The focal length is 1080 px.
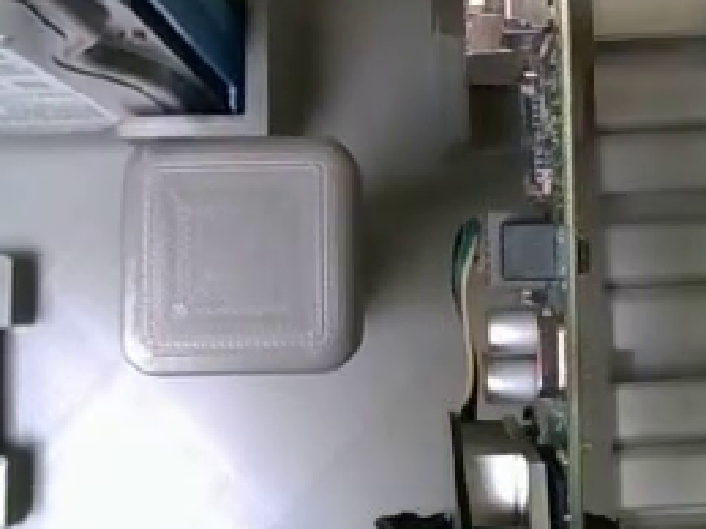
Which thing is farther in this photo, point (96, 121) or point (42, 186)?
point (42, 186)

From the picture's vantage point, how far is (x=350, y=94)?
0.273 m

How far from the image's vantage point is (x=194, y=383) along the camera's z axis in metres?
0.273

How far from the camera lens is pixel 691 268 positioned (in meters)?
0.271

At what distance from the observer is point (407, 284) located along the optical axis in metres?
0.271

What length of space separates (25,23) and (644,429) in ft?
0.598

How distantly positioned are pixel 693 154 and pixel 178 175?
0.586 ft

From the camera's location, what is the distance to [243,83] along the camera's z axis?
0.238 meters

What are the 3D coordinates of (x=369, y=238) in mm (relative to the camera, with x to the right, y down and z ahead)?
(4, -7, 271)

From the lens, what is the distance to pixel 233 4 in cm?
23.5

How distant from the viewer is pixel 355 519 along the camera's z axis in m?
0.270

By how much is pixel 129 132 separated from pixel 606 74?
0.122 metres

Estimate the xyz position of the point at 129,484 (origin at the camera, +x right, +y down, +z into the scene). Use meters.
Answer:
(-0.054, 0.053, 0.273)

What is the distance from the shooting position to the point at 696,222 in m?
0.271

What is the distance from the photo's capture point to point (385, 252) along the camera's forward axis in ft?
0.890

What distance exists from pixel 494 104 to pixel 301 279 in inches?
5.45

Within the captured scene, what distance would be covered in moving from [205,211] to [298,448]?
0.491 feet

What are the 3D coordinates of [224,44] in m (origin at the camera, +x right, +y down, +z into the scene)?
(-0.027, -0.047, 0.228)

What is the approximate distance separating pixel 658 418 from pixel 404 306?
70mm
